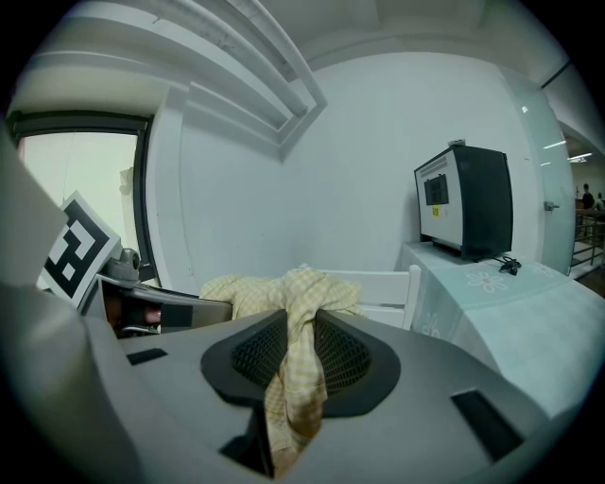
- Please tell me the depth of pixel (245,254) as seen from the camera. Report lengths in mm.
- About 849 mm
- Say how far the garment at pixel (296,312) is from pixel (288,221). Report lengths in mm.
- About 1211 mm
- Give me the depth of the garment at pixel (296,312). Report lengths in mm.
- About 101 mm
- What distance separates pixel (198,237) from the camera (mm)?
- About 597 mm
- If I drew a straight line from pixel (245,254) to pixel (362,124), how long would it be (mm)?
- About 1295 mm
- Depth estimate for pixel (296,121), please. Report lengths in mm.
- About 1115 mm
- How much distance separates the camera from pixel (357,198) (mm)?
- About 1023 mm
